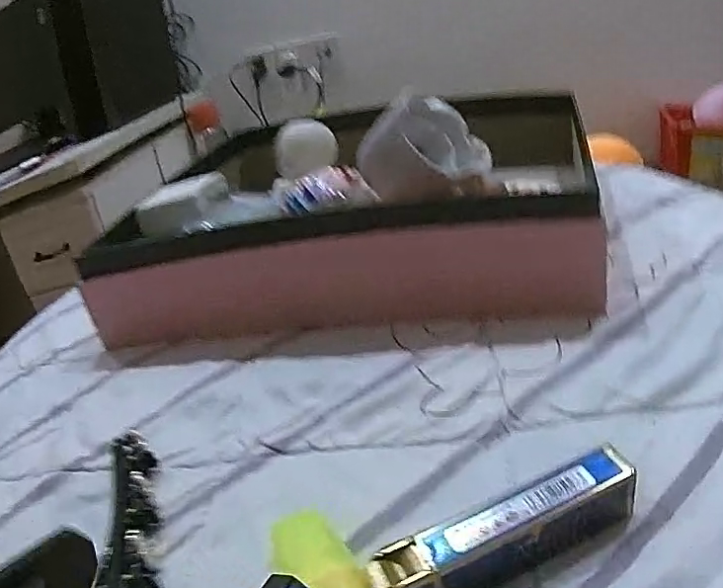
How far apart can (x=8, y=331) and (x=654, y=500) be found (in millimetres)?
2594

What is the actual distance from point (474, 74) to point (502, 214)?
1214mm

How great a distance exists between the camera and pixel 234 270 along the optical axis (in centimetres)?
29.7

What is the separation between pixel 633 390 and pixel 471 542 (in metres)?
0.097

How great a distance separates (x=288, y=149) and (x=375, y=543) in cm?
28.8

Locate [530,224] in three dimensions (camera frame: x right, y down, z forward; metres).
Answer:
(0.070, -0.030, 0.250)

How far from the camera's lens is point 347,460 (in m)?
0.210

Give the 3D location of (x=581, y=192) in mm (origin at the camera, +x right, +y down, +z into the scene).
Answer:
(88, -45, 240)

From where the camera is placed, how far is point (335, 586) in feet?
0.483

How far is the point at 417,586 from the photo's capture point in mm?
141

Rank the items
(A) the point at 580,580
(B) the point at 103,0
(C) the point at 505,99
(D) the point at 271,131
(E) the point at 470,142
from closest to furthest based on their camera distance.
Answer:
1. (A) the point at 580,580
2. (E) the point at 470,142
3. (C) the point at 505,99
4. (D) the point at 271,131
5. (B) the point at 103,0

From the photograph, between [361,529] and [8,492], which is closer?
[361,529]

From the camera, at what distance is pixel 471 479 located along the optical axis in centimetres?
18.8

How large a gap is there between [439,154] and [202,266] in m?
0.126

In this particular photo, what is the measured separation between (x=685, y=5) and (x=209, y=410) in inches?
53.55

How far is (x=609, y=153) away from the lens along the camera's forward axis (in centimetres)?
107.7

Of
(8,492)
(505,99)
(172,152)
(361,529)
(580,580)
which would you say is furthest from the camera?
(172,152)

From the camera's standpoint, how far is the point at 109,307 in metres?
0.328

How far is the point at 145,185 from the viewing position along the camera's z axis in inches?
50.58

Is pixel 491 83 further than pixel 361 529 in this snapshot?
Yes

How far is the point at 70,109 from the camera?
1241 mm

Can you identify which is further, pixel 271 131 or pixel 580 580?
pixel 271 131

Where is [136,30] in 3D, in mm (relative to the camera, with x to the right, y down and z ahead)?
(-556, -632, 1279)
